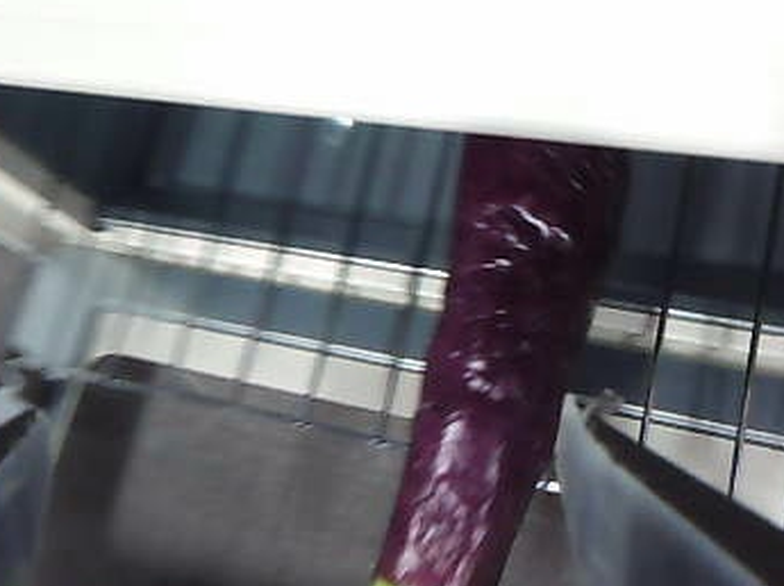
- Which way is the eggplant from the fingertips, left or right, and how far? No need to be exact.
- right: 6 cm
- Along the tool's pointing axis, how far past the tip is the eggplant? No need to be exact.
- 12 cm
